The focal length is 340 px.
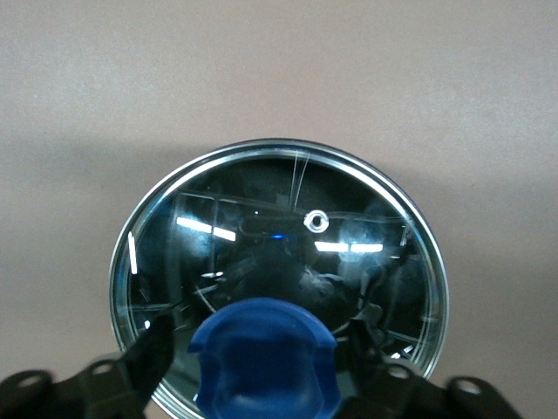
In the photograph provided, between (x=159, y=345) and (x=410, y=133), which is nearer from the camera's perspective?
(x=159, y=345)

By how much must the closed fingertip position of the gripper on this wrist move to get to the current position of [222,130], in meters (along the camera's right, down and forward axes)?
(-0.031, -0.120, 0.074)

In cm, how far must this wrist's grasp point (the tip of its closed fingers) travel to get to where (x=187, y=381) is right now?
6.4

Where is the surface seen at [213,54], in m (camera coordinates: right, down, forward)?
(-0.047, -0.108, 0.228)

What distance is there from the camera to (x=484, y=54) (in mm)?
217

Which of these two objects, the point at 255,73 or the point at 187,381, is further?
the point at 255,73

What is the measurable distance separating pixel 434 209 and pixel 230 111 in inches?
6.26

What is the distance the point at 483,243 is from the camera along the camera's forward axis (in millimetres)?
241

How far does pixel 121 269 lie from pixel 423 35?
9.05 inches

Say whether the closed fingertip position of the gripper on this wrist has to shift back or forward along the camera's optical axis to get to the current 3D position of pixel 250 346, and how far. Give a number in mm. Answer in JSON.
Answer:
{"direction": "back", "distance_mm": 40}

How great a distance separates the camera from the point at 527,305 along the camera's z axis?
0.248m

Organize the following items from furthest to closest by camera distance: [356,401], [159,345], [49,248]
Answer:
[49,248] > [159,345] > [356,401]

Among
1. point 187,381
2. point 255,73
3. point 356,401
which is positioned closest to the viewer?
point 356,401

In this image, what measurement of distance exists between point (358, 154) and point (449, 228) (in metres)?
0.084

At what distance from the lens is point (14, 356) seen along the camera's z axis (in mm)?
287

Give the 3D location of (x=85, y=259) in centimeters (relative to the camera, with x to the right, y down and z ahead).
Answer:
(-15.5, 3.7, 26.5)

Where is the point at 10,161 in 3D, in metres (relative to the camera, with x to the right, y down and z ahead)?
(-0.205, -0.039, 0.253)

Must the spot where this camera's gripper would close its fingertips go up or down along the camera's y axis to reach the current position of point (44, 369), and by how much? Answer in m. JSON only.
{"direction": "down", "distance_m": 0.072}

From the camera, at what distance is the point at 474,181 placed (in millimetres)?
233

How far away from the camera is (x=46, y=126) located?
0.246 m

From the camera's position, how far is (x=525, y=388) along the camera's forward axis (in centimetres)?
26.1

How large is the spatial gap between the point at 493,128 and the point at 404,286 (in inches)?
5.54

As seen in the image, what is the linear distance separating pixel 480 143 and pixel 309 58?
0.130 metres

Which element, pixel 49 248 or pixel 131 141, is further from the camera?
pixel 49 248

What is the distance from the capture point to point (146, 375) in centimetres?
12.5

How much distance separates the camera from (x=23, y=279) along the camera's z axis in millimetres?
272

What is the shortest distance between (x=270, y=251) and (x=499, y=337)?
0.691ft
